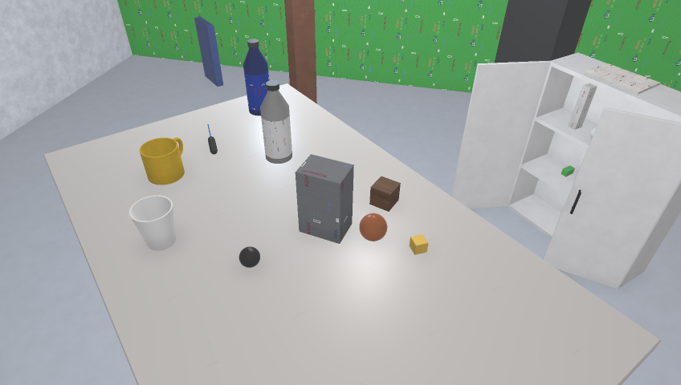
Which object, the ball at (249, 257) or the mug at (165, 164), has more distance to the camera?
mug

Which object, the spot at (314, 203) or the bottle at (255, 77), has more distance to the camera?
bottle at (255, 77)

Which object, the cube at (385, 193) or the spot at (374, 157), has more distance to the camera?
spot at (374, 157)

Which object, the spot at (532, 165) or the spot at (176, 156), has more distance to the camera?
spot at (532, 165)

Which object, the spot at (620, 161) or the spot at (250, 192), has more distance to the camera?
spot at (620, 161)

distance from camera to the spot at (265, 108)? Measure in inches. Number only.
42.1

